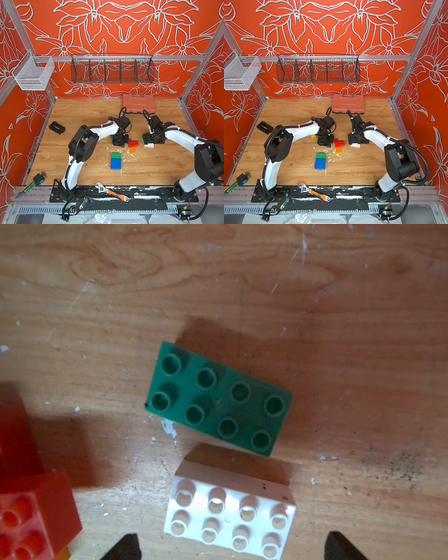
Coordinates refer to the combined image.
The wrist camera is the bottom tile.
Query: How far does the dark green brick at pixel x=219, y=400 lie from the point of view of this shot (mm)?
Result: around 106 mm
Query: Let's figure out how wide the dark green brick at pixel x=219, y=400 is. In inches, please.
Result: around 1.2 in
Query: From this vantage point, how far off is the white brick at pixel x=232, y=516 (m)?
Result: around 0.119 m
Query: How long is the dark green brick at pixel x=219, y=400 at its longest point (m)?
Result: around 0.064 m
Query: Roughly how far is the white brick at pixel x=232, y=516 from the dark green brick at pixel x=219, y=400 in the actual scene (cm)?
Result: around 5.8 cm
